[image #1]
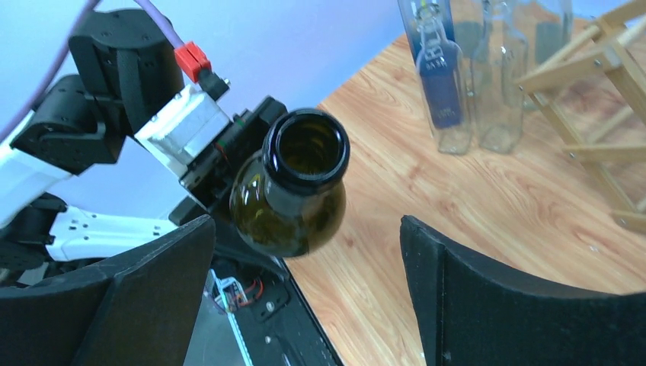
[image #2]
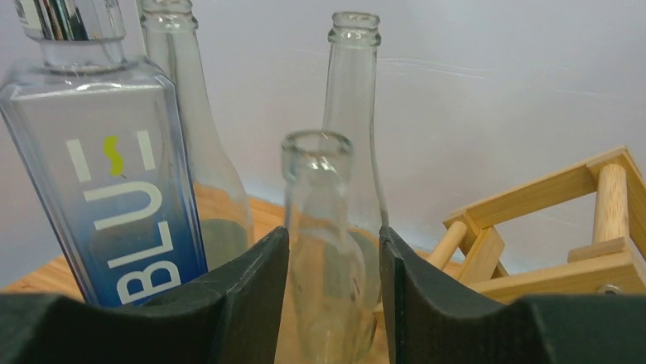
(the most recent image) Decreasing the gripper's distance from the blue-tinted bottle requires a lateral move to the left.
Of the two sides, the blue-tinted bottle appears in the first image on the right.
